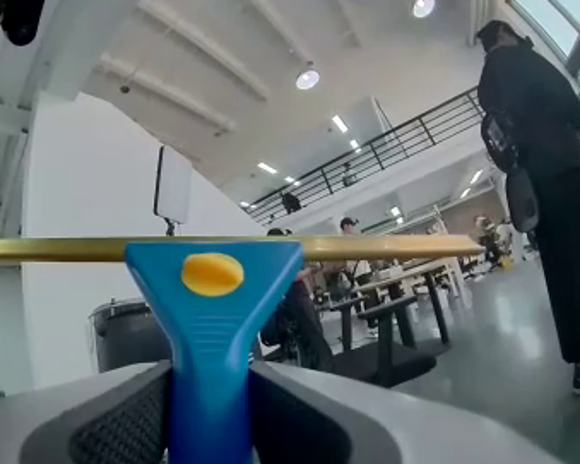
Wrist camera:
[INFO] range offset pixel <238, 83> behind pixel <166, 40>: 1.58 m
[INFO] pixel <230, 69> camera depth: 5.36 m
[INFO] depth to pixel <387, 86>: 5.72 m
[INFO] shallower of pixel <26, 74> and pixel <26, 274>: pixel <26, 274>
